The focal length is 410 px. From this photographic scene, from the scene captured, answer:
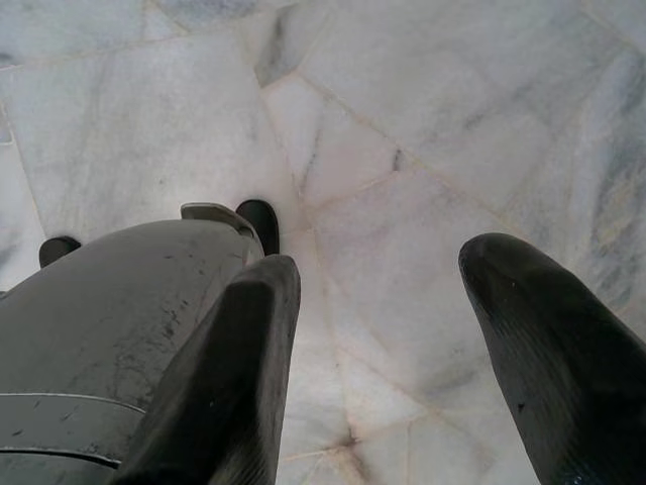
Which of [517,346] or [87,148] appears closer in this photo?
[517,346]

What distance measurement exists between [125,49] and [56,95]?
0.407 ft

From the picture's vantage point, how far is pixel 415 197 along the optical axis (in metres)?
0.63

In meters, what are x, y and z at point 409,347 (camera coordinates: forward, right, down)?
(0.663, 0.141, 0.173)

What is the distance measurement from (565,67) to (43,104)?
0.79 metres

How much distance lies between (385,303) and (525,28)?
46.8 centimetres

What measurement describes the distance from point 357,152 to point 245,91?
7.44 inches

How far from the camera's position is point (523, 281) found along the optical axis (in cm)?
7.5

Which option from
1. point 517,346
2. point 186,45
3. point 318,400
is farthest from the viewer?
point 318,400

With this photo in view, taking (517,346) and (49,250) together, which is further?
(49,250)

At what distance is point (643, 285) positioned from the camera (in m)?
0.68

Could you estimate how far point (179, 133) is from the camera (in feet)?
1.99

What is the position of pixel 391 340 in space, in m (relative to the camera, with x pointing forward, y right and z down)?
(0.661, 0.111, 0.161)

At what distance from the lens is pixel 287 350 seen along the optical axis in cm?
9.5

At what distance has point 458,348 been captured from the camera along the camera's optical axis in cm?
66.4

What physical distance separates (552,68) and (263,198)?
1.588 feet

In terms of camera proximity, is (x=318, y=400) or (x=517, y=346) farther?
(x=318, y=400)

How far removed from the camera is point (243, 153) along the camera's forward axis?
24.13 inches

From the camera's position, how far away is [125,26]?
585 millimetres

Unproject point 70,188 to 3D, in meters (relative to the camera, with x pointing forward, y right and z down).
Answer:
(0.613, -0.382, -0.080)

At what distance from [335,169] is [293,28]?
212 millimetres

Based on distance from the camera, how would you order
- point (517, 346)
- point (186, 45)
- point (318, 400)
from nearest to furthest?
point (517, 346), point (186, 45), point (318, 400)

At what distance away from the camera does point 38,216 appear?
2.023 feet
